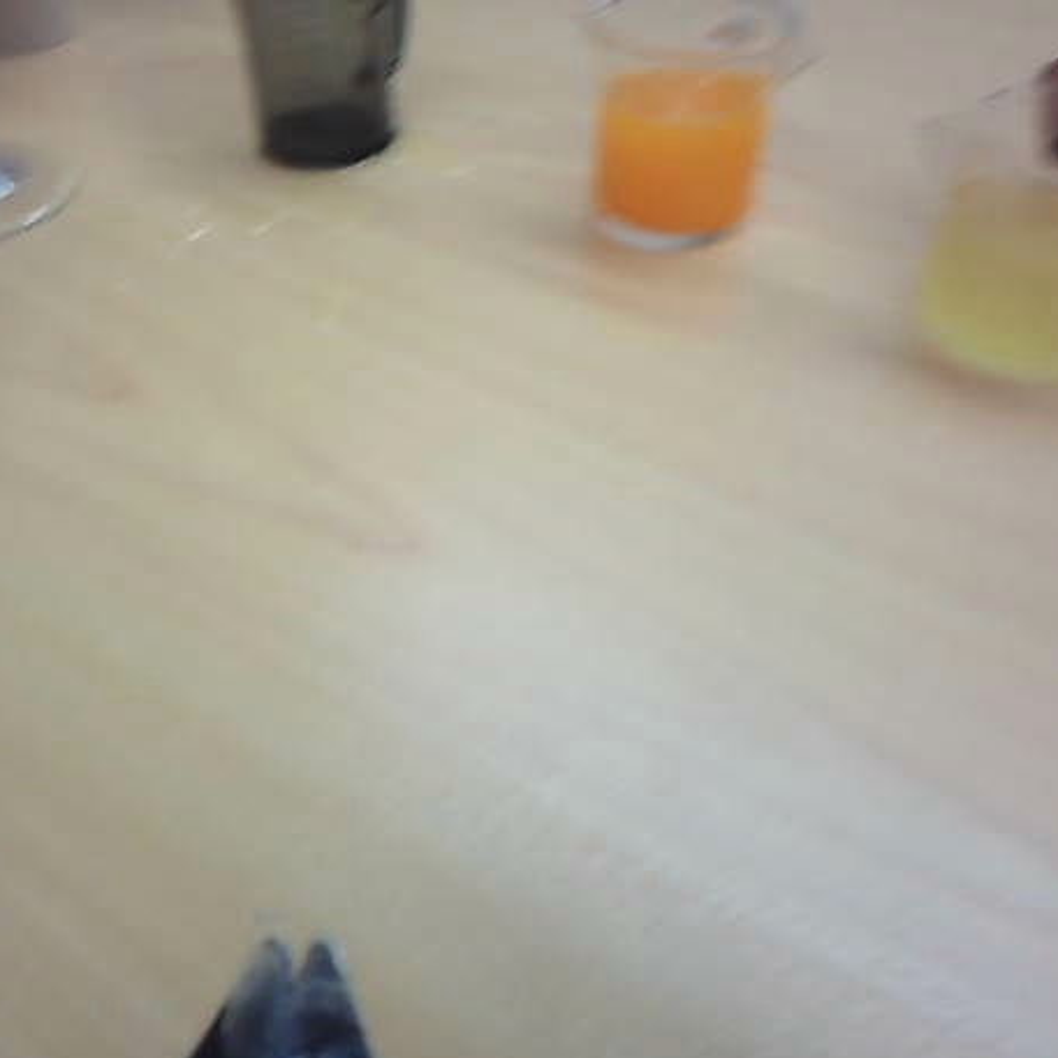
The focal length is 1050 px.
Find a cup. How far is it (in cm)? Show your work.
Pixel: (325, 56)
Endpoints: (253, 83), (387, 83)
Apparent size = 387 − 253 = 134 px
True size ≈ 4.7 cm
Depth = focal length × true size ÷ apparent size = 1050 × 4.7 ÷ 134 = 36.8 cm
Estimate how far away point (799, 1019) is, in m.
0.17
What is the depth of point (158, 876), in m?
0.19
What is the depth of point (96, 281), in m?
0.34
